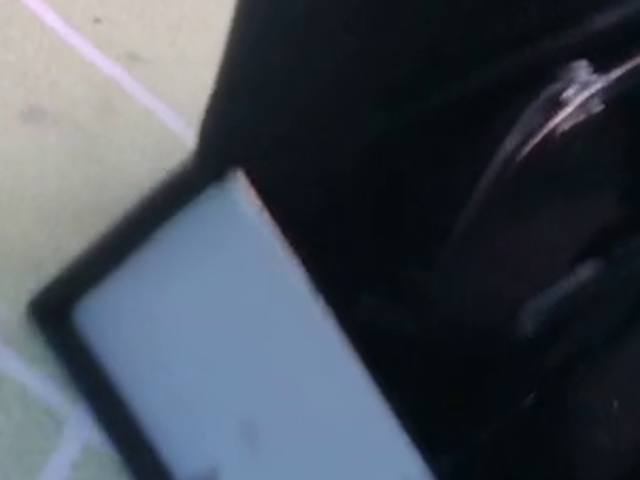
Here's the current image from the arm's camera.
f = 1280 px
dist the point at x=241, y=466 to the point at x=113, y=162 (millimeters)? Reply in plain English. The actual distance between the point at x=241, y=466 and the point at x=113, y=162 is close to 50 millimetres.
dist the point at x=243, y=130 to the point at x=630, y=134 (millimeters)? Reply in plain English. The actual distance between the point at x=243, y=130 and the point at x=630, y=134 is close to 51 millimetres.
dist the point at x=468, y=404 to the point at x=600, y=336 (millimeters)? Reply in plain English. The actual distance between the point at x=468, y=404 and the point at x=600, y=336 is close to 21 millimetres.
Depth estimate for the point at x=113, y=162, please. [millimeters] Reply in plain English. From the viewpoint of this photo, the point at x=113, y=162 is 164 millimetres away.
In this photo, does the point at x=600, y=336 lie less than 87 millimetres from the point the shot was taken from? Return a boolean. false
camera to the point at x=241, y=466 distance pls
[millimeters] Reply in plain English. From the viewpoint of this photo, the point at x=241, y=466 is 132 millimetres away.
